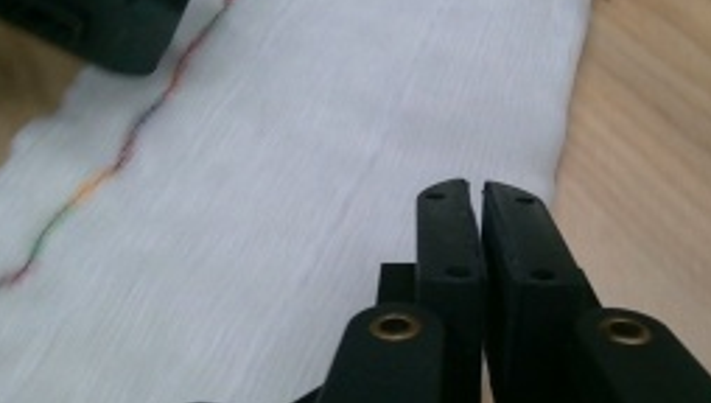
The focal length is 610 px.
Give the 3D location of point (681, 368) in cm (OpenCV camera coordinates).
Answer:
(3.4, 1.7, 5.9)

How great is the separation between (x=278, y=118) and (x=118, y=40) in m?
0.044

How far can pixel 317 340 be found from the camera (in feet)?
0.438

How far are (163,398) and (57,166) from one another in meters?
0.077

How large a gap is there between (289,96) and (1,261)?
0.084 m

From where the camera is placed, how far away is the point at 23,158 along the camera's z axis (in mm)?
178

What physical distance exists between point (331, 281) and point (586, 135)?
0.078 meters

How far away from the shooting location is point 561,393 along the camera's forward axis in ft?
0.241

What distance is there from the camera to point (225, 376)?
133 mm

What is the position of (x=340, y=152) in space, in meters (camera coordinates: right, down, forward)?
(-0.004, -0.013, 0.163)

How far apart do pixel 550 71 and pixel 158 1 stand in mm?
108

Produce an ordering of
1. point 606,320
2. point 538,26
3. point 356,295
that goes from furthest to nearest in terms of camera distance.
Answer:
point 538,26 > point 356,295 > point 606,320

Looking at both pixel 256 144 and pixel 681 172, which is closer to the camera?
pixel 681 172

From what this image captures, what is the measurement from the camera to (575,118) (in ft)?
0.529

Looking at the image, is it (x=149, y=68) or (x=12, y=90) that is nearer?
(x=149, y=68)

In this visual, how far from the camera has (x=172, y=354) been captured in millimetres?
138

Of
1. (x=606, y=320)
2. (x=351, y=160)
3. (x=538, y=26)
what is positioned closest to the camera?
(x=606, y=320)

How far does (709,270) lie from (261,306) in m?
0.103

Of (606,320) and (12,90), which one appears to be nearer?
(606,320)

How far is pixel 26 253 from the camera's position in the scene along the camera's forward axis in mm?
160

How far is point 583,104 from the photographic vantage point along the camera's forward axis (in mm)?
164

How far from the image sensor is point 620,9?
0.183 m

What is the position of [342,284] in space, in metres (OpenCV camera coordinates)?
(-0.002, 0.019, 0.140)
